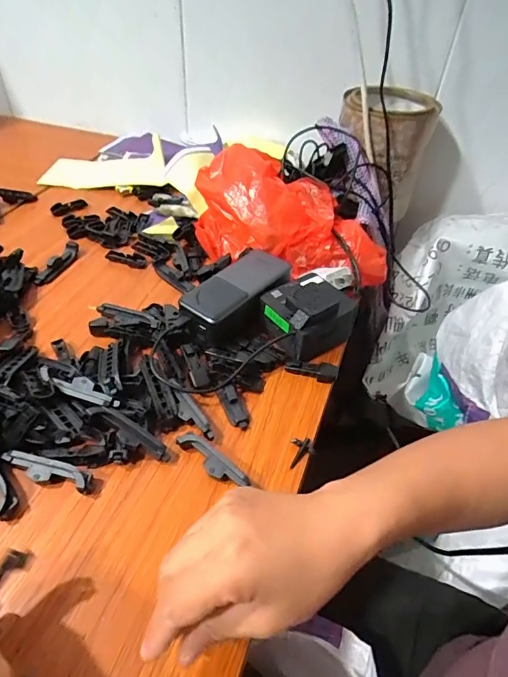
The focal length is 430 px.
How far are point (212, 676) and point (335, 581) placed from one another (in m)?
0.103

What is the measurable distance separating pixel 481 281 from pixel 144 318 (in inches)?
20.10

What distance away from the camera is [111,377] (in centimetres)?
36.8

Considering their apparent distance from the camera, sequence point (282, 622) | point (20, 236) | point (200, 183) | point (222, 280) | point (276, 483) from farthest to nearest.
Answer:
point (20, 236), point (200, 183), point (222, 280), point (276, 483), point (282, 622)

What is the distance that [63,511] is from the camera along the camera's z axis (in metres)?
0.321

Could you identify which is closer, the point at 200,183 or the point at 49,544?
the point at 49,544

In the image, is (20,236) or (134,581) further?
(20,236)

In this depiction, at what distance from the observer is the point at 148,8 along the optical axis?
658mm

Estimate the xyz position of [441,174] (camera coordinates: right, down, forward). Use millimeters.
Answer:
(341, -298, 789)

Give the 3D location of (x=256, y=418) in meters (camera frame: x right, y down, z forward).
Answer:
(0.003, 0.072, 0.390)

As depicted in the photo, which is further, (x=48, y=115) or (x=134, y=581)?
(x=48, y=115)

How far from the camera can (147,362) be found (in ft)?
1.305

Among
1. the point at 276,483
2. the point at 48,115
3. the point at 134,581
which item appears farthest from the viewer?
the point at 48,115

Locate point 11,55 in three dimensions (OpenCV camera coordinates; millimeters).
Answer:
(-460, -537, 823)

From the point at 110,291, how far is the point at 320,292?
0.816ft

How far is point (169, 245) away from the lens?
558 millimetres

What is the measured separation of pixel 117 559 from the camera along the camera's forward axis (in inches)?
11.81

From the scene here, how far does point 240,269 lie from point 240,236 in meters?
0.078

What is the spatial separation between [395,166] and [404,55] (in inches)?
7.53

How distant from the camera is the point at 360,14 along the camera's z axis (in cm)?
52.0

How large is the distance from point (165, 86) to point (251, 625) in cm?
81.4

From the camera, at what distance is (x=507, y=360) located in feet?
1.407

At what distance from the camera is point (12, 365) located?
0.396 metres
